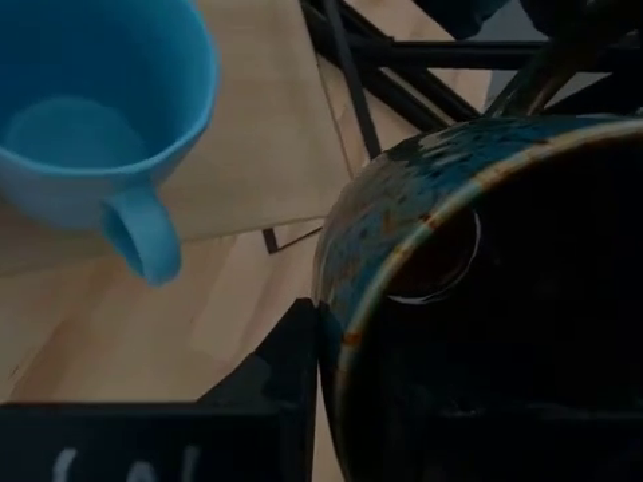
> Depth order question: does the surface at (280, 297) come after the surface at (19, 26) going away from the camera? True or false?
True
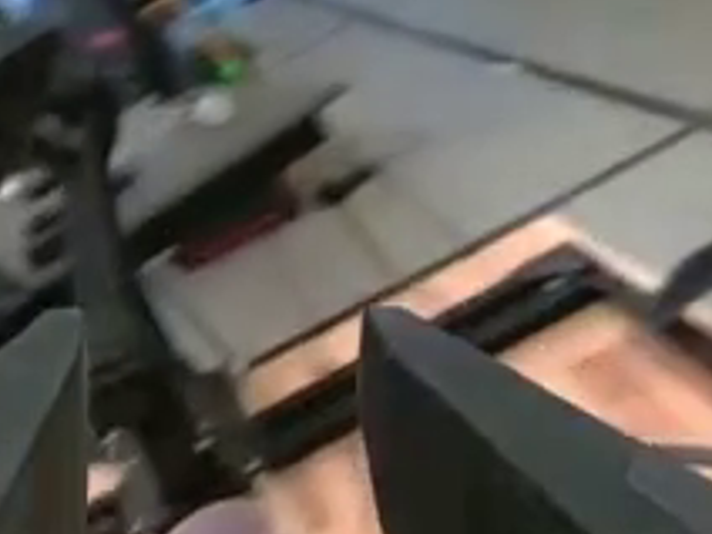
> Depth order question: does the surface at (649, 179) come after the surface at (502, 397) going away from the camera? True or false?
True
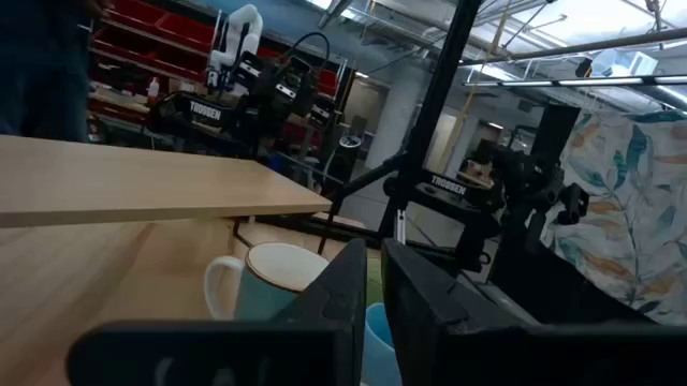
> Depth order question: does the surface at (253, 82) come after the surface at (180, 52) going away from the camera? True or false?
False
